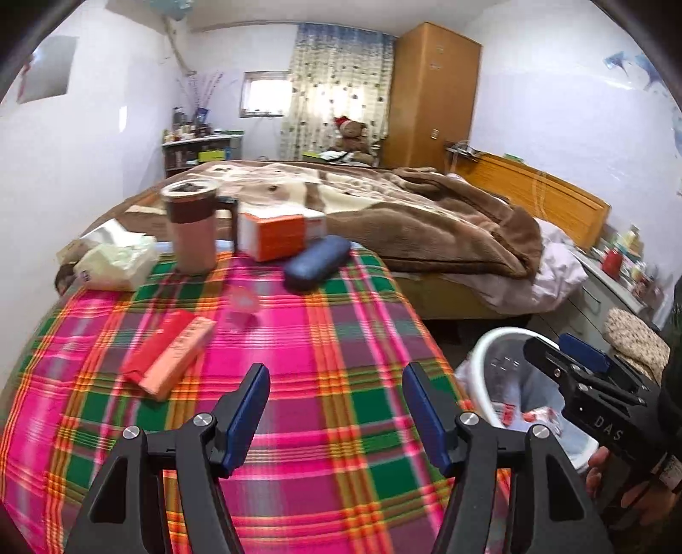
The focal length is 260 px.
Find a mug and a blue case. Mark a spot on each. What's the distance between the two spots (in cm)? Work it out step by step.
Mug: pixel (192, 226), depth ≈ 31.3 cm
Blue case: pixel (317, 264), depth ≈ 37.9 cm
Difference across the image ≈ 18.0 cm
Depth difference = 37.9 − 31.3 = 6.6 cm
Total distance = √(difference across the image² + depth difference²) = √(18.0² + 6.6²) = 19.2 cm
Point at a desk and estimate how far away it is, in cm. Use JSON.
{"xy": [298, 426], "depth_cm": 20.4}
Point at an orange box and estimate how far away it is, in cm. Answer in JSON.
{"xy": [277, 235], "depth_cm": 39.1}
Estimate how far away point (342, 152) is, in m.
2.257
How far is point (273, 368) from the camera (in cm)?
25.0
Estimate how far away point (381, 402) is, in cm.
23.2
